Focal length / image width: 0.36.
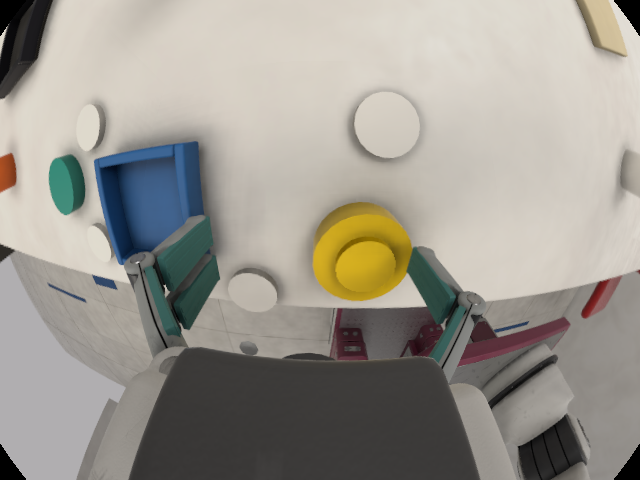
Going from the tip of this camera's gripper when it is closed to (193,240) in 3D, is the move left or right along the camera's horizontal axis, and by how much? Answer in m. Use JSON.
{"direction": "left", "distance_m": 0.059}

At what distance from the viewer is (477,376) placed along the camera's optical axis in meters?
0.245

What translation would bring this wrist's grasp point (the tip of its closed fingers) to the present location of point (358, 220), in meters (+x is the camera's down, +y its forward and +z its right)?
(-0.021, 0.006, 0.028)

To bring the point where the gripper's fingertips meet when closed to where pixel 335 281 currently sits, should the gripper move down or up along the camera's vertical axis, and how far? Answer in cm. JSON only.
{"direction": "down", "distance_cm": 2.1}

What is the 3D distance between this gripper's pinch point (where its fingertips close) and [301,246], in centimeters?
4.3

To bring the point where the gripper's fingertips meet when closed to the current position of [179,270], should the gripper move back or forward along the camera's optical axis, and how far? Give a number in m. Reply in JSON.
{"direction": "back", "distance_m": 0.041}

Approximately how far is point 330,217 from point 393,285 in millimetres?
69

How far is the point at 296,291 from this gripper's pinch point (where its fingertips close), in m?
0.074

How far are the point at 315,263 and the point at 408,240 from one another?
0.064 m

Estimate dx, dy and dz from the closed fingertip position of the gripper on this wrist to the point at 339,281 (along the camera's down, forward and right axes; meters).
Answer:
(0.019, 0.018, 0.018)

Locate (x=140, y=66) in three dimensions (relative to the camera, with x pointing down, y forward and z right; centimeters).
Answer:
(-13.6, 10.1, -14.1)

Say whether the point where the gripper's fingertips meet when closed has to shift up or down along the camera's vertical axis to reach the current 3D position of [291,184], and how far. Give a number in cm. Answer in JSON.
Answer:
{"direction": "up", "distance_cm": 4.7}

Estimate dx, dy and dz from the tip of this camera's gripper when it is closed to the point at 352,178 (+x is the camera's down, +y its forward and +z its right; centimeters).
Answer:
(-5.1, 1.9, 2.7)

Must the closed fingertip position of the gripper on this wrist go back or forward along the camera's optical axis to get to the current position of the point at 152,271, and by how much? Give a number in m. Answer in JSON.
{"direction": "back", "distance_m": 0.063}

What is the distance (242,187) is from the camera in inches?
6.01

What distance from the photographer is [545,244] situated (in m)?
0.178

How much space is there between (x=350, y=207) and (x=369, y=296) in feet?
0.224

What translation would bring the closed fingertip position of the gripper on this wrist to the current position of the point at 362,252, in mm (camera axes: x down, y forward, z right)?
(-1, 8, 31)

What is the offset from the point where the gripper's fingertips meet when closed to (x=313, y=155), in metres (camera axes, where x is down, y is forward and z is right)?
(-0.065, 0.011, 0.000)

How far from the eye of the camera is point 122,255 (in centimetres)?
15.2
